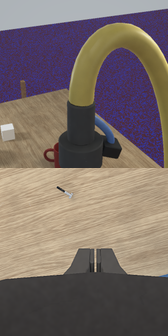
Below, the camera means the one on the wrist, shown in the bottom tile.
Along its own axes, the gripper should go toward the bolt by 6 centimeters left and 0 centimeters up.
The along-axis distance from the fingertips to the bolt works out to 26 centimeters.
